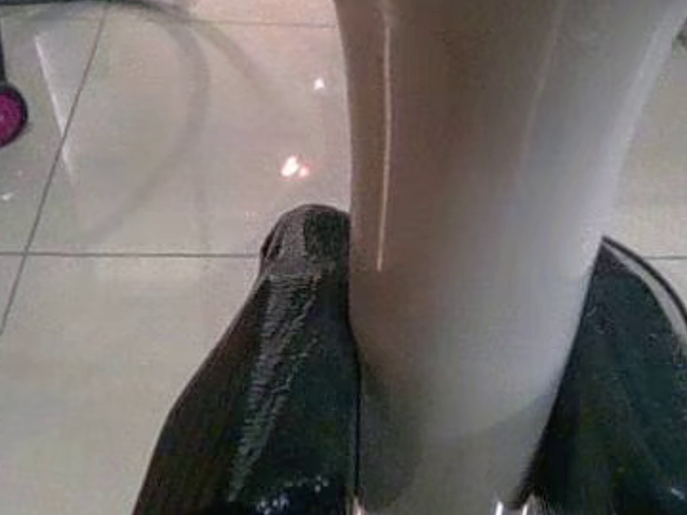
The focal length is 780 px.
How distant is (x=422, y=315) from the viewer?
6.1 centimetres

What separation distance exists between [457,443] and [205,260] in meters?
0.950

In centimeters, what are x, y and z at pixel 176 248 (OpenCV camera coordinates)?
(-21.2, -1.2, 101.1)

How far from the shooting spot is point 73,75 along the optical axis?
1.209 m

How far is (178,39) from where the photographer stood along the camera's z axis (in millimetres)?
1276

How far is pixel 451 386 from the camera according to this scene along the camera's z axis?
0.065 m

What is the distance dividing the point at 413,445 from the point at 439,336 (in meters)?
0.014

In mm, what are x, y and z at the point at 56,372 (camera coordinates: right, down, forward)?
(-320, 127, 901)

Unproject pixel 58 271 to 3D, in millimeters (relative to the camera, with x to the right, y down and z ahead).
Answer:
(-350, 16, 980)

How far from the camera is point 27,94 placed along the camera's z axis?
3.859ft

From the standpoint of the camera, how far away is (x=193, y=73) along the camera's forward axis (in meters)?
1.226

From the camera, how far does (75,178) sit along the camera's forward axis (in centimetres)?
107.8

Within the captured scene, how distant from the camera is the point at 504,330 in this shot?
61mm

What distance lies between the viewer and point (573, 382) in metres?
0.069

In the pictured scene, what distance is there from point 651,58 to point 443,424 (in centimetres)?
3.6
